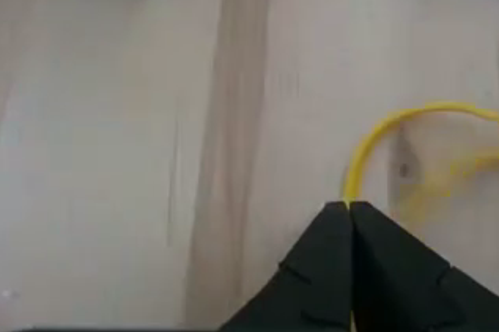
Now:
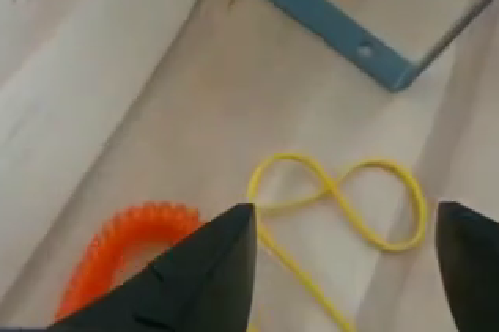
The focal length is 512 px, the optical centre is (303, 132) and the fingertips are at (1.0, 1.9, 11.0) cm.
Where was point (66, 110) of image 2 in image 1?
out of view
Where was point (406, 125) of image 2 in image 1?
[182, 21]
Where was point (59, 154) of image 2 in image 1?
out of view
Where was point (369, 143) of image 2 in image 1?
[134, 65]
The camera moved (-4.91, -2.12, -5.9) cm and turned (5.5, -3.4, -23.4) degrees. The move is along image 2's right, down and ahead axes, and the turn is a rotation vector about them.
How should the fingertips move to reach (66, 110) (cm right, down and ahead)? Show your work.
Same point in image 1: out of view, so can't triangulate
Estimated depth ≈ 15.9 cm
Right of the camera = (x − centre x) × depth ÷ focal length = (66 − 303) × 15.9 ÷ 512 = -7.4 cm
Down from the camera = (y − centre y) × depth ÷ focal length = (110 − 132) × 15.9 ÷ 512 = -0.7 cm
Offset = (right, down, depth) − fingertips = (-7.4, -0.7, 15.9) − (1.0, 1.9, 11.0) = (-8.4, -2.6, 4.9) cm
Is that point where the fingertips would close? no
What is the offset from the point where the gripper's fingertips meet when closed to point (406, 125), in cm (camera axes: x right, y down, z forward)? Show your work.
Same point in image 1: (182, 21)
Lens distortion: small
With the camera's turn undone = (182, 21) rotated by (-5.5, 3.4, 23.4) degrees = (257, 40)
Disparity in x = 257 − 406 = -149 px
Pixels from centre = 257 − 303 = -46 px
Depth = (focal length × move right − pixels from centre × move ahead) ÷ disparity = (512 × (-4.91) − (-46) × (-5.9)) ÷ (-149) = (-2513.92 − 271.4) ÷ (-149) = -2785.32 ÷ (-149) = 18.7 cm
Right of the camera = (x − centre x) × depth ÷ focal length = (406 − 303) × 18.7 ÷ 512 = 3.8 cm
Down from the camera = (y − centre y) × depth ÷ focal length = (125 − 132) × 18.7 ÷ 512 = -0.3 cm
Offset = (right, down, depth) − fingertips = (3.8, -0.3, 18.7) − (1.0, 1.9, 11.0) = (2.8, -2.2, 7.7) cm
Is that point where the fingertips would close? no
